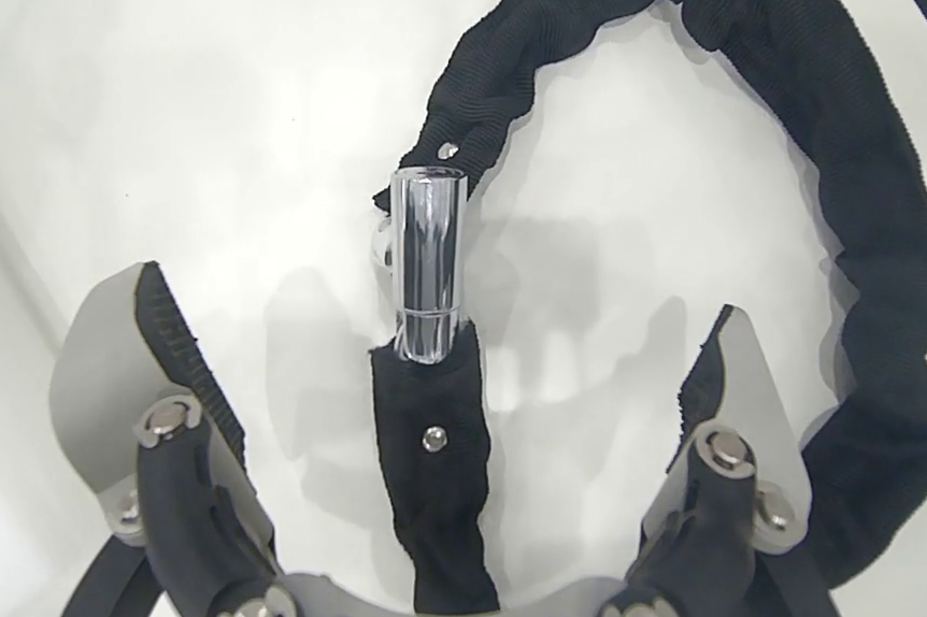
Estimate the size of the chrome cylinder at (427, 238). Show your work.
Actual size ≈ 5.0 cm
Opposite edges: (426, 363), (429, 166)
Apparent size = √((429 - 426)² + (363 - 166)²) = 197 px
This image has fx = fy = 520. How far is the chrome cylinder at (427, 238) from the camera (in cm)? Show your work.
Depth = focal length × actual size / apparent size = 520 × 5.0 / 197 = 13.2 cm
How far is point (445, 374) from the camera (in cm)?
13.7
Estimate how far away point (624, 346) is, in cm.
15.6
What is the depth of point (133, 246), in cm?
17.5
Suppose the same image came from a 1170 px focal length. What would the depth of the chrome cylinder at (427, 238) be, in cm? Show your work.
Depth = focal length × actual size / apparent size = 1170 × 5.0 / 197 = 29.7 cm
